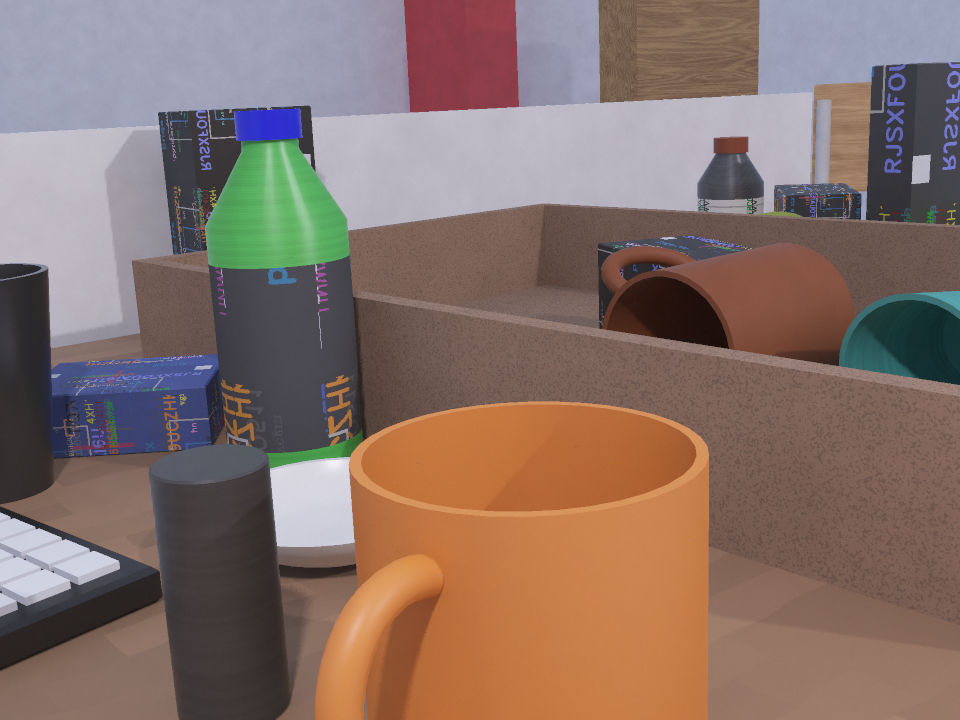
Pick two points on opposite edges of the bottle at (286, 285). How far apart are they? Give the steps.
Real size ~ 6.4 cm
Edge pixels: (211, 293), (351, 280)
Apparent size = sqrt((351 - 211)**2 + (293 - 280)**2) = 141 px
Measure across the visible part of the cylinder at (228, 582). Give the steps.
Real size ~ 3.1 cm
Edge pixels: (163, 589), (279, 578)
Apparent size = sqrt((279 - 163)**2 + (589 - 578)**2) = 117 px
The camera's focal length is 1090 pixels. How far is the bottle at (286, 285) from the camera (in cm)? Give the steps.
Distance from the camera = focal length * real size / apparent size = 1090 * 6.4 / 141 = 49.5 cm
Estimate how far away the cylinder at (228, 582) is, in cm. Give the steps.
Distance from the camera = focal length * real size / apparent size = 1090 * 3.1 / 117 = 28.9 cm
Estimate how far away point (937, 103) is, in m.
0.791
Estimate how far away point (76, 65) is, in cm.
351.9
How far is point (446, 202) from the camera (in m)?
1.054
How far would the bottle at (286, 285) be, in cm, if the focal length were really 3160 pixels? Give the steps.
Distance from the camera = focal length * real size / apparent size = 3160 * 6.4 / 141 = 143.4 cm
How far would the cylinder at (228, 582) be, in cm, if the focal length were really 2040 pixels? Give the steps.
Distance from the camera = focal length * real size / apparent size = 2040 * 3.1 / 117 = 54.1 cm
